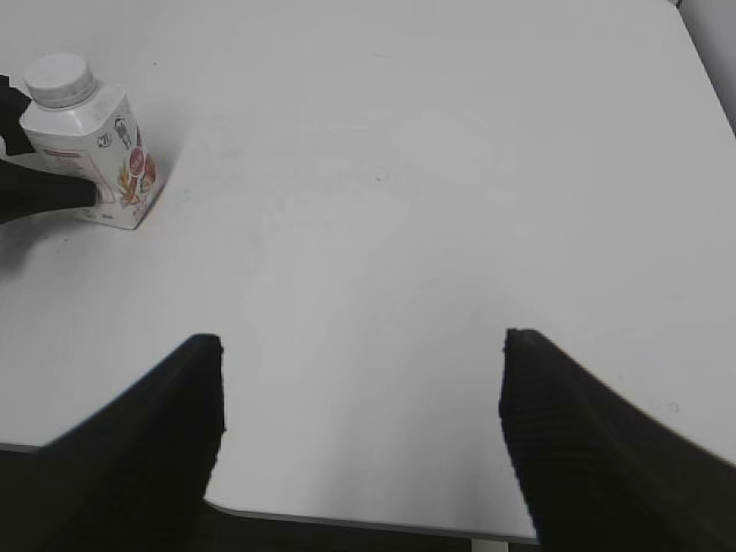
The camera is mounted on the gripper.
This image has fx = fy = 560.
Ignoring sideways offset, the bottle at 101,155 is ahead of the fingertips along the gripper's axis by 28.8cm.
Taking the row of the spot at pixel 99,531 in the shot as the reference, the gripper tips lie above it.
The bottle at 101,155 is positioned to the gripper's left.
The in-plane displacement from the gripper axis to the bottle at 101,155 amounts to 17.5cm to the left and 2.6cm down.
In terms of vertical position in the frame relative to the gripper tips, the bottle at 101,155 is further up.
